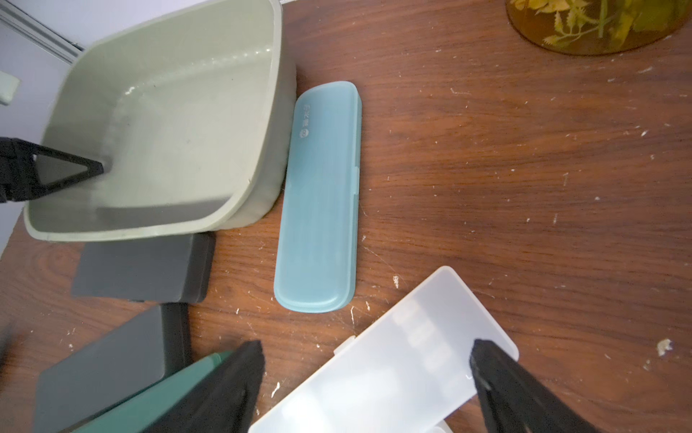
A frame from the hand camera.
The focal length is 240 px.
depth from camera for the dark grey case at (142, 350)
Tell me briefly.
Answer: Measured from the camera, the dark grey case at (142, 350) is 24.7 centimetres away.
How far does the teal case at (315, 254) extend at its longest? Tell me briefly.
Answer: Measured along its longest side, the teal case at (315, 254) is about 21.2 centimetres.
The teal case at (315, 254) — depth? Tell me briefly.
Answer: From the viewpoint of this photo, the teal case at (315, 254) is 21.4 centimetres away.
